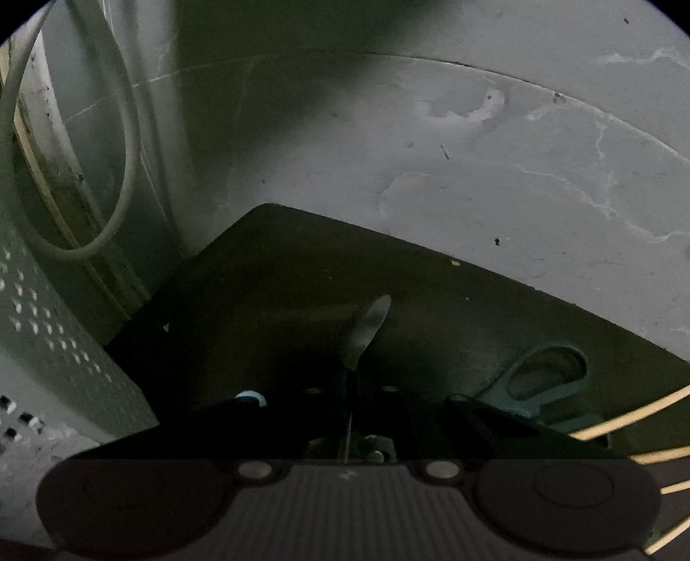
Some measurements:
Which one's further back, the spot at (98, 250) or the spot at (272, 115)? -> spot at (98, 250)
What's the camera's distance to the spot at (240, 357), in centimetres? Number only. -> 18.4
Are the camera and the spot at (154, 184) separated by more than 20 centimeters? -> yep
What's nearer the camera in this picture, the spot at (133, 132) or the spot at (399, 147)? -> spot at (399, 147)
